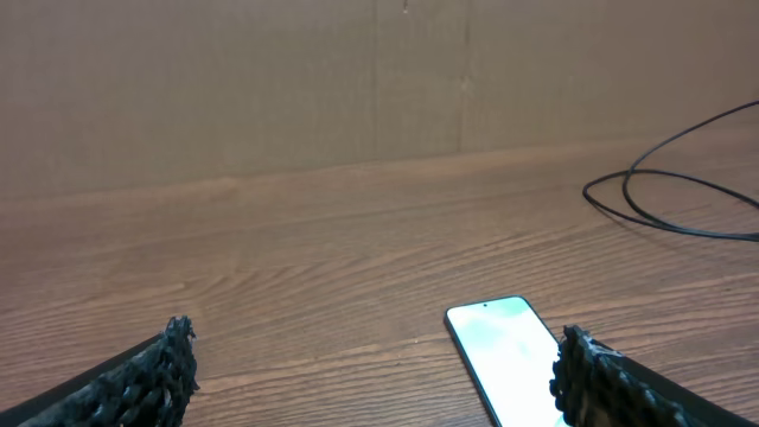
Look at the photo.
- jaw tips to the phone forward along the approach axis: 150 mm
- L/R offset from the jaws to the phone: 98 mm right
